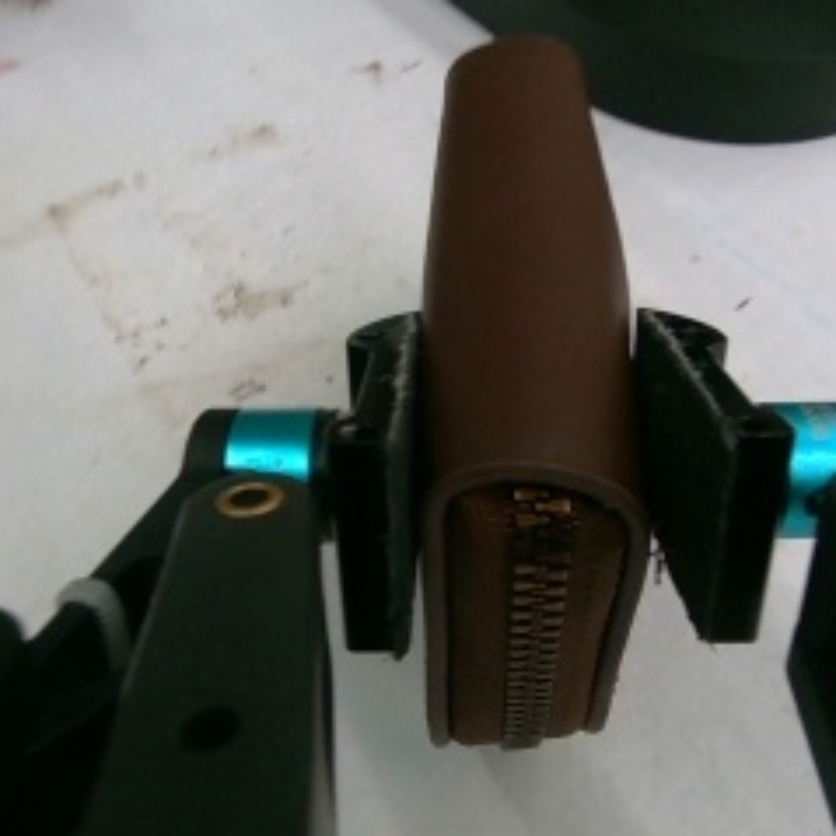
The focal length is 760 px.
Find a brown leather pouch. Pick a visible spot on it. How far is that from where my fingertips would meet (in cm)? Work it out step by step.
Where the fingertips would meet: pixel (527, 463), depth ≈ 11.2 cm
Brown leather pouch: pixel (533, 515), depth ≈ 8.9 cm
Ahead = object depth − fingertip depth = 8.9 − 11.2 = -2.3 cm
Right of the fingertips ≈ -0.1 cm
Down from the fingertips ≈ 0.5 cm
Distance = √(ahead² + right² + down²) = √((-2.3)² + (-0.1)² + 0.5²) = 2.4 cm
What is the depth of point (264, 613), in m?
0.060
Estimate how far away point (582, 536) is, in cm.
9.1
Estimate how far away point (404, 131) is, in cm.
25.2
